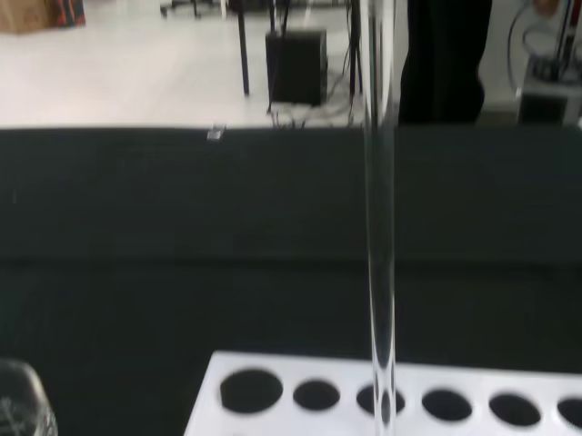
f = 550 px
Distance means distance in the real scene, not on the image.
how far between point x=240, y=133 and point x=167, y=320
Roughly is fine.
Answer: 39 centimeters
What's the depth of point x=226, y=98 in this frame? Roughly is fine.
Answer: 318 centimeters
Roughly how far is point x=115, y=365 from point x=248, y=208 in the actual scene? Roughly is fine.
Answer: 23 centimeters
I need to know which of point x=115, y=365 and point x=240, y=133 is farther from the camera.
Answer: point x=240, y=133
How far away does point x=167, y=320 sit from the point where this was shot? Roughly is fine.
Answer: 43 centimeters
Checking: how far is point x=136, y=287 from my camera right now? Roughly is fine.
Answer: 47 centimeters
